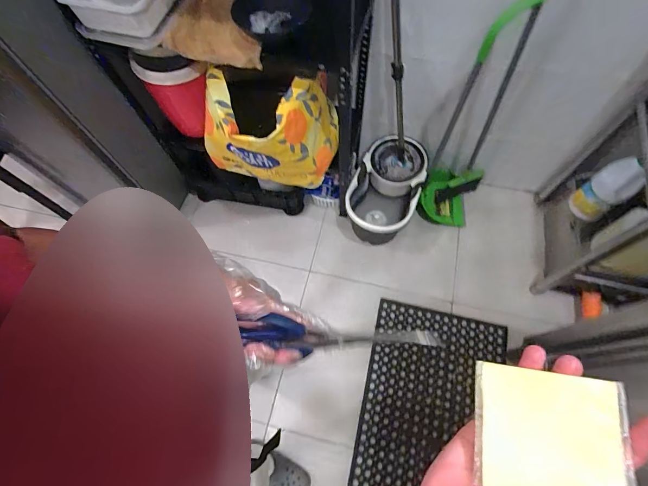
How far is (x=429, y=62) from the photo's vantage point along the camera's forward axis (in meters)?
1.131

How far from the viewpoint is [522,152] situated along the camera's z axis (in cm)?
141.4

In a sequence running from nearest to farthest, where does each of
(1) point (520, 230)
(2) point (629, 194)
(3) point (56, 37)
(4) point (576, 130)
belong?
(3) point (56, 37) → (2) point (629, 194) → (4) point (576, 130) → (1) point (520, 230)

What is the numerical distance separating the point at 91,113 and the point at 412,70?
1087 mm

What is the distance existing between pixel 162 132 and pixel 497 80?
3.718 ft

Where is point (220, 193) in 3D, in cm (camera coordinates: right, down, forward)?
(-46.5, -22.1, 154.0)

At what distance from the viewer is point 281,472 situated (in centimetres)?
112.2

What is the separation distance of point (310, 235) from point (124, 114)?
2.695 feet

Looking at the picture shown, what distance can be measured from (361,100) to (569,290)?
1.060 metres

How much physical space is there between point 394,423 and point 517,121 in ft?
4.397

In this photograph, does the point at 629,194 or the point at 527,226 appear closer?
the point at 629,194

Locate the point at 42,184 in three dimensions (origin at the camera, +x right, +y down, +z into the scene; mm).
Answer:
(-1094, -227, 1330)

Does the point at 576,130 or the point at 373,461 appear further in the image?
the point at 576,130

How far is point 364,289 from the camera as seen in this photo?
4.672 feet

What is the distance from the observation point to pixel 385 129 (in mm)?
1429

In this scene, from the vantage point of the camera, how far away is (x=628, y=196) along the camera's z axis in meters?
1.065

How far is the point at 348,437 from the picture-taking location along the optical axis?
3.903 ft

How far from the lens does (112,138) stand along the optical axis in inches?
49.43

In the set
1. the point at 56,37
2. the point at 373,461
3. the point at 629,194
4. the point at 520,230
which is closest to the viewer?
the point at 373,461

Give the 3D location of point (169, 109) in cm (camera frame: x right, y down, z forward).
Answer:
(-52.1, -44.8, 115.0)

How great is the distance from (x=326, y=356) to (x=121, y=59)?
1.207 m

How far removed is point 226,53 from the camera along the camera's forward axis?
846 millimetres

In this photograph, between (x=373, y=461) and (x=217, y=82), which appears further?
(x=217, y=82)
